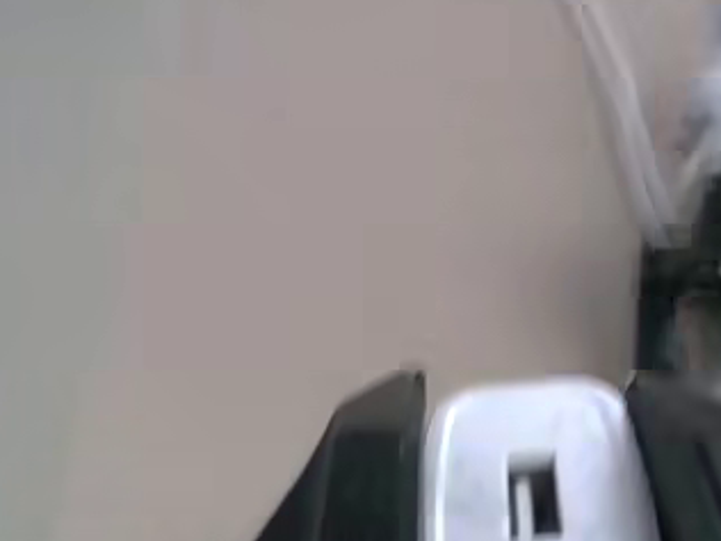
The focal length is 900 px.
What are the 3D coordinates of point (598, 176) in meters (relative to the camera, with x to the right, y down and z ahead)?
(0.096, -0.038, 0.360)

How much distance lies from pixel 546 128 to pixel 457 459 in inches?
12.73

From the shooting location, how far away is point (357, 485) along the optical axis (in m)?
0.076

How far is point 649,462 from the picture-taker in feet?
0.259

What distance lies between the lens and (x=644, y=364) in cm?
27.0

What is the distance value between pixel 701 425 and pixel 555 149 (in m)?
0.311

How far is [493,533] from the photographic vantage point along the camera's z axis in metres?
0.075

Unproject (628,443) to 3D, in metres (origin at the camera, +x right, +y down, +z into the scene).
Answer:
(0.025, 0.016, 0.082)

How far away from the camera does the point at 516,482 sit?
0.081 metres

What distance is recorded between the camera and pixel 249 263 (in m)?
0.388

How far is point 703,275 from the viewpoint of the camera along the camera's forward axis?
10.34 inches

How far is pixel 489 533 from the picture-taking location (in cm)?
7.6

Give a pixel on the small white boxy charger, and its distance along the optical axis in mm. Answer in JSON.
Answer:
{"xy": [539, 539], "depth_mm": 74}
